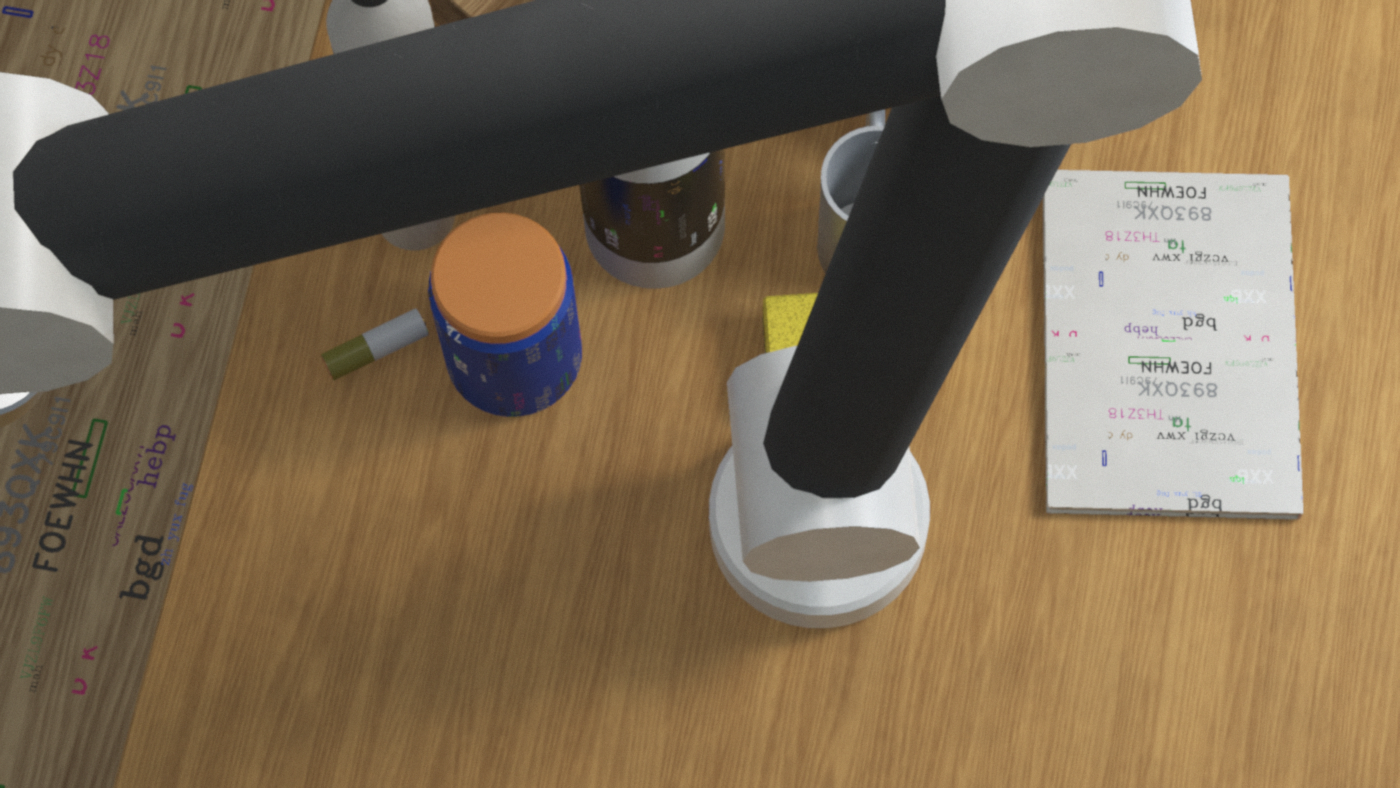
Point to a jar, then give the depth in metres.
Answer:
(506, 314), 1.680 metres

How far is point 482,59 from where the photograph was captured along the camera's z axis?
1170 millimetres

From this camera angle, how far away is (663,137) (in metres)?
1.164

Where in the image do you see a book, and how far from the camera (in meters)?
[1170, 346], 1.794 meters

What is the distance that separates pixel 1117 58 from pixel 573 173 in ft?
0.740

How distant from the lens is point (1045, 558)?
1760 mm

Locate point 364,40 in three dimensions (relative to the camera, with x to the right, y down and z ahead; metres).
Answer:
(-0.197, -0.207, 1.726)

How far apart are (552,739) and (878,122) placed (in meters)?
0.415

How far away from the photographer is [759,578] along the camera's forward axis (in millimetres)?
1722

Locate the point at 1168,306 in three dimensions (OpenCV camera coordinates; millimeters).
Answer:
(287, -54, 1803)

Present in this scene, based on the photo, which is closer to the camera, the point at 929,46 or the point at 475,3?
the point at 929,46

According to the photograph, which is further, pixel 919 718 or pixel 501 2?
pixel 501 2

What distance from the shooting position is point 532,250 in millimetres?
1693

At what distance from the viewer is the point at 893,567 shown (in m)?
1.723

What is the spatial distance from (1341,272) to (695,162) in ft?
1.406

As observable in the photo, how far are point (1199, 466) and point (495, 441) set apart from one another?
425 millimetres

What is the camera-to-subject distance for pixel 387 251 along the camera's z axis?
6.028ft

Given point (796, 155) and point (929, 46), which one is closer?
point (929, 46)

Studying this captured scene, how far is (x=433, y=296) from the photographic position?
5.587 feet
